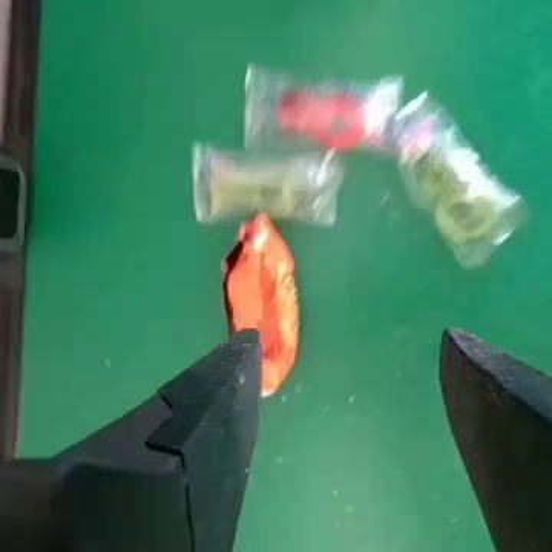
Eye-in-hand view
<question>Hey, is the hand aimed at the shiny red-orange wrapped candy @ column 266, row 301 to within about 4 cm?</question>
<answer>no</answer>
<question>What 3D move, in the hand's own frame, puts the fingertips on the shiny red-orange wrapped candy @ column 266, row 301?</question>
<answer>left by 3.4 cm, down by 3.9 cm and forward by 11.9 cm</answer>
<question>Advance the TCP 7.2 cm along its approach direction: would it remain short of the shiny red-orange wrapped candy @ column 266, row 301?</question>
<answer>yes</answer>
